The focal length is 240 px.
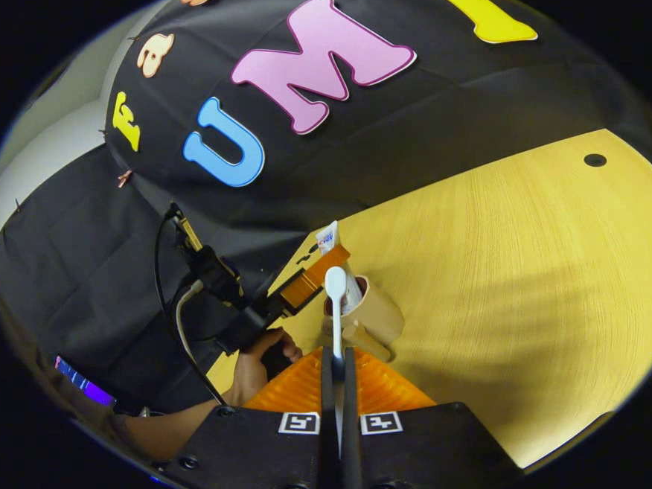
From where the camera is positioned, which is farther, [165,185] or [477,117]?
[165,185]

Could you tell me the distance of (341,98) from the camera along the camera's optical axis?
1.392 ft

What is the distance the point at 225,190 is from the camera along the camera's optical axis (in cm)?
79.6

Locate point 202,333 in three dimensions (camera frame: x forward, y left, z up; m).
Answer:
(1.108, 0.681, -0.545)

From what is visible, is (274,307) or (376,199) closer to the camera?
(274,307)

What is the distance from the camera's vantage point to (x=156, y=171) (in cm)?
80.8

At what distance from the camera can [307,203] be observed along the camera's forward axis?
2.466 ft

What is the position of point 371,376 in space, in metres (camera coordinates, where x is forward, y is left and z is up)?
(0.103, -0.022, -0.076)

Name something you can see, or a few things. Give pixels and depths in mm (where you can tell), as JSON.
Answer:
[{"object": "yellow wooden desktop", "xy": [528, 254], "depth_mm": 243}, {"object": "beige ceramic cup", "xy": [376, 315], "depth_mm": 292}, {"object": "white plastic toothbrush", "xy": [335, 306]}]

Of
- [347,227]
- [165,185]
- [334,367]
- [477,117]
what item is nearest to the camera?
[334,367]

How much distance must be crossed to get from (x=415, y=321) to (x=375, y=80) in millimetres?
499

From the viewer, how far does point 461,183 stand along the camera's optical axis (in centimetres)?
47.8

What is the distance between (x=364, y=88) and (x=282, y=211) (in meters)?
0.541

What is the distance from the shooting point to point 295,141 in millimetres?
560

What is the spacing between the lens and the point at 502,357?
178 millimetres

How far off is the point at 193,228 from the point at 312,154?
736 mm

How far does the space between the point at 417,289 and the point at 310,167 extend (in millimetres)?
454

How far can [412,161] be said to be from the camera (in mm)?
518
